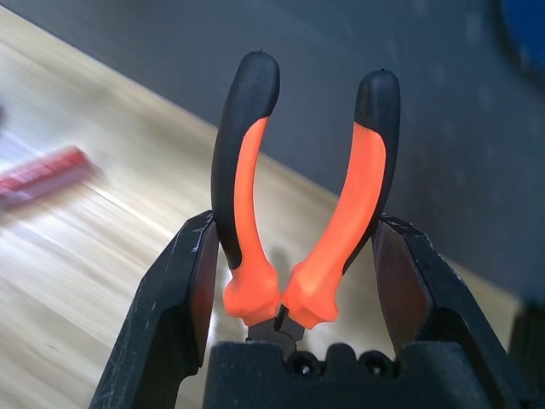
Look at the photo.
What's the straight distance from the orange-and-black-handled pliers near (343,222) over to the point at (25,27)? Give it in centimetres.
Straight line: 38cm.
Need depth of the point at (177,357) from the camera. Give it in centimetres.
Close to 8cm.
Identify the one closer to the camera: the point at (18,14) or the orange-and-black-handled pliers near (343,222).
The closer one is the orange-and-black-handled pliers near (343,222).
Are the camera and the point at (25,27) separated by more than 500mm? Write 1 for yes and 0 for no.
0
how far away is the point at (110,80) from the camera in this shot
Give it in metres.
I'd say 0.31m.
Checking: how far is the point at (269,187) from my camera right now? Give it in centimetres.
Around 28cm.
